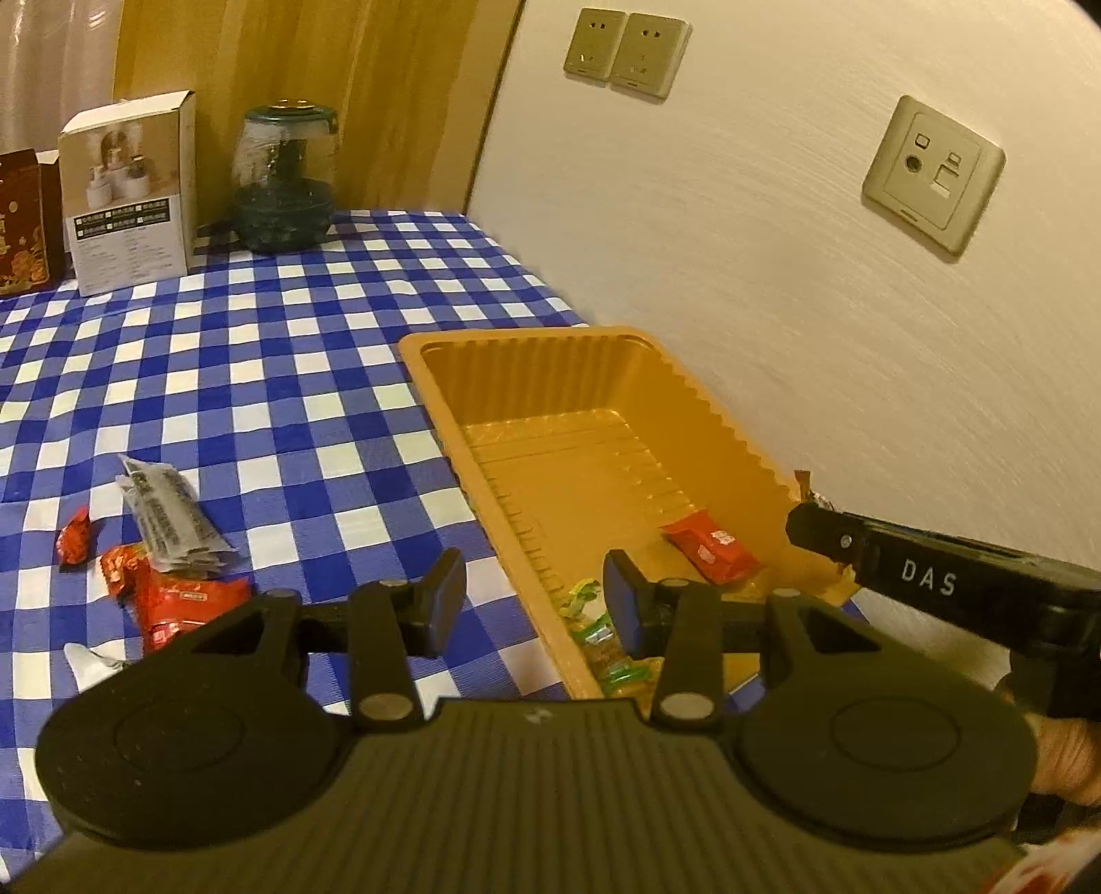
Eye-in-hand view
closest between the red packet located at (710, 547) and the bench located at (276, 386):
red packet
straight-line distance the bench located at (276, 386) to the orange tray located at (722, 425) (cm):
33.4
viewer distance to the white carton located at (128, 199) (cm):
33.9
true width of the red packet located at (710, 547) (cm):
3.1
